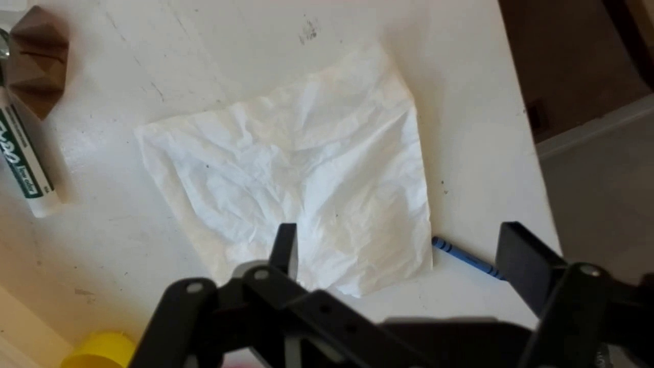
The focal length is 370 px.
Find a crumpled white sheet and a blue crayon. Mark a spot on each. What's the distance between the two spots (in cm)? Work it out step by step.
Crumpled white sheet: pixel (306, 178), depth ≈ 27.3 cm
Blue crayon: pixel (468, 258), depth ≈ 30.9 cm
Gap across the image ≈ 14.6 cm
Depth gap = 30.9 - 27.3 = 3.6 cm
Distance = sqrt(gap across the image^2 + depth gap^2) = sqrt(14.6^2 + 3.6^2) = 15.0 cm
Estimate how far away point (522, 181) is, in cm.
28.3
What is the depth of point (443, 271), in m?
0.324
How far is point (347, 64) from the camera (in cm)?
23.1
